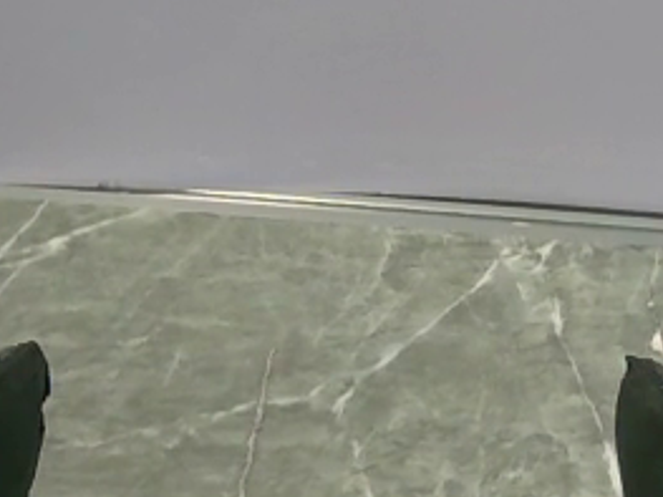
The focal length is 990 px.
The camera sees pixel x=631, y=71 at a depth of 0.609 meters.
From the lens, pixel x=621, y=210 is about 0.671 meters away.
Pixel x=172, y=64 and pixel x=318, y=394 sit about 0.241 meters from each other.
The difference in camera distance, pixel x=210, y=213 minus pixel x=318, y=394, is 0.121 meters.
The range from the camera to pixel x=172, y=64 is 0.635 meters.
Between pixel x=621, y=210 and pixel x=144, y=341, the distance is 0.333 meters.
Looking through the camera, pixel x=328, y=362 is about 0.551 meters away.
